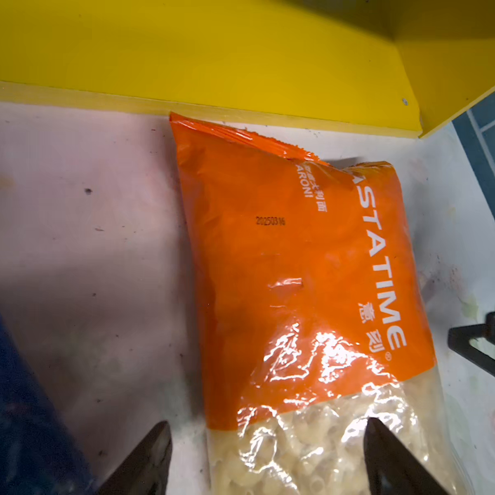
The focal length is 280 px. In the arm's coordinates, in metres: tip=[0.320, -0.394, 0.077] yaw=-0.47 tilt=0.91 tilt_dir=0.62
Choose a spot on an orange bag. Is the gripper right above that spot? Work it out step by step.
Orange bag: pixel (316, 341)
Spot straight below the gripper: (216, 414)
Offset right in the picture ≈ 0.047 m
Offset up in the picture ≈ 0.031 m
Picture right, in the arm's axes = (cos(yaw), sin(yaw)) = (cos(-0.47), sin(-0.47)) = (0.892, -0.453)
Picture up, in the arm's axes = (-sin(yaw), cos(yaw)) = (0.453, 0.892)
Move = offset right * picture right + offset up * picture up = 0.047 * (0.892, -0.453) + 0.031 * (0.453, 0.892) = (0.056, 0.006) m
Goal = tip + move = (0.320, -0.394) + (0.056, 0.006) = (0.376, -0.388) m
Length of the move = sqrt(0.056^2 + 0.006^2) = 0.056 m
Lined up (within 0.02 m)? 0.056 >= 0.02, so no
